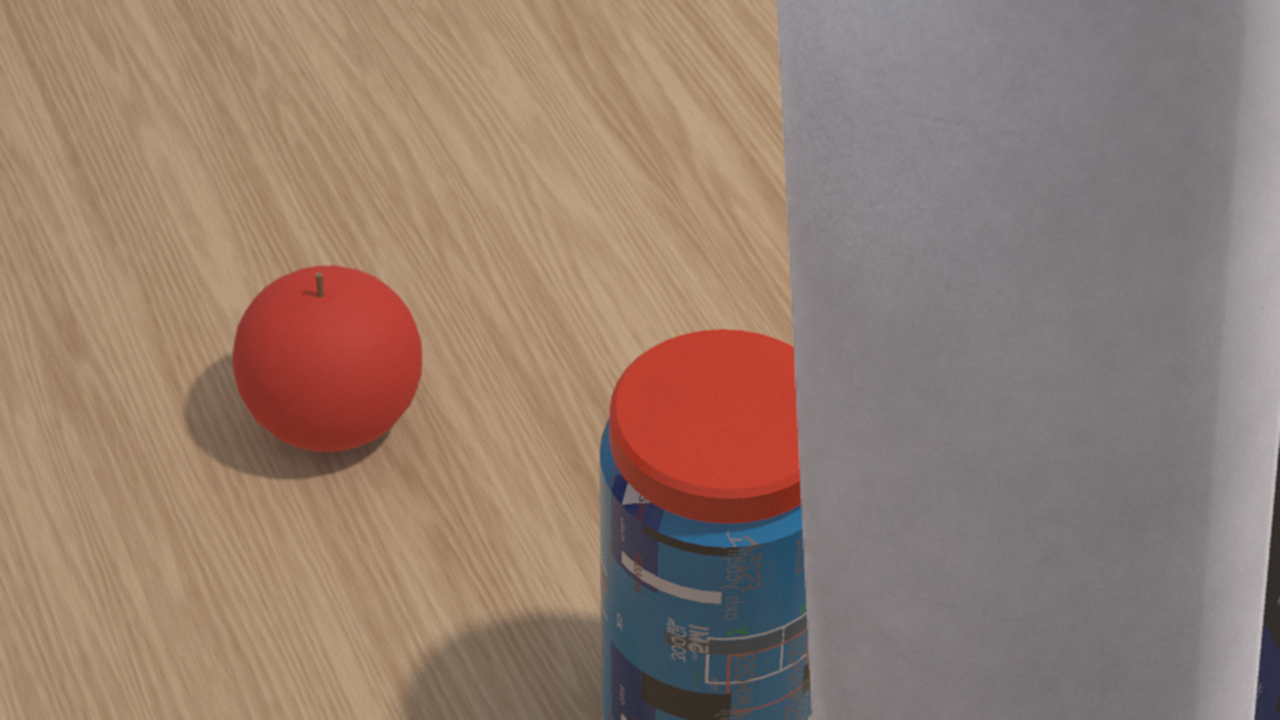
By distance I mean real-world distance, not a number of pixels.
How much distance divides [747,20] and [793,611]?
421 millimetres

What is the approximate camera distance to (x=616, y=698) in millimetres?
863

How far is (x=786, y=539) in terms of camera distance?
0.79m

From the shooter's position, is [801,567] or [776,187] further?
[776,187]

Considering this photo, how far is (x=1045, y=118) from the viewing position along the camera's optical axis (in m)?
0.31

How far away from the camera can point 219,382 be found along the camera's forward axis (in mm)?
1011

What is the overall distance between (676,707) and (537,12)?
42.6 cm

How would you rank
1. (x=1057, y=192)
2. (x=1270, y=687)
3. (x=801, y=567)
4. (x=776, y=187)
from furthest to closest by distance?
(x=776, y=187) > (x=801, y=567) > (x=1270, y=687) > (x=1057, y=192)

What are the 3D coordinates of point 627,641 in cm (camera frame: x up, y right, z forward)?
(-8.8, -0.4, 83.4)

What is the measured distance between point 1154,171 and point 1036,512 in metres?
0.05

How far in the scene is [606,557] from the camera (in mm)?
823

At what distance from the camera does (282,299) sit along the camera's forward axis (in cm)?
95.4

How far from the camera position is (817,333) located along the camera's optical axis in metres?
0.36

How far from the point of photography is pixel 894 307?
338mm

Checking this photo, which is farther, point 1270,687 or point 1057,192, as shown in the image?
point 1270,687

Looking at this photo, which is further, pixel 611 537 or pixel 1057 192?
pixel 611 537

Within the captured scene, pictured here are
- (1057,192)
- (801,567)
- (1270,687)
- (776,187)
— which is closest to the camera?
(1057,192)

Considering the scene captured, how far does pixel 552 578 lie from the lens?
0.94 m

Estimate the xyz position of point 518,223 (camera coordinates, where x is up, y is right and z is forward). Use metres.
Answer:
(0.055, -0.049, 1.075)

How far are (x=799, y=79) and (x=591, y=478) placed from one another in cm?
64.8

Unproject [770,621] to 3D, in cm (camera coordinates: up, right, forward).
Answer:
(-8.0, 4.0, 81.0)

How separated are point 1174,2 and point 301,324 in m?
0.67

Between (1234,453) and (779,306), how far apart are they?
2.259 ft
